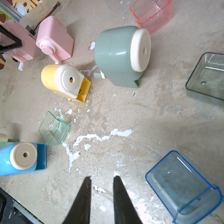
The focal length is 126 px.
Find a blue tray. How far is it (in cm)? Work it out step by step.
Location: (182, 186)
Opposite edges: (164, 206), (199, 173)
Apparent size = sqrt((199 - 164)^2 + (206 - 173)^2) = 48 px
Real size: about 5.8 cm
Depth = focal length * real size / apparent size = 126 * 5.8 / 48 = 15.2 cm
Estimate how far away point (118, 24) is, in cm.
28.5
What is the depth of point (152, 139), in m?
0.188
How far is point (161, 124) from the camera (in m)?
0.186
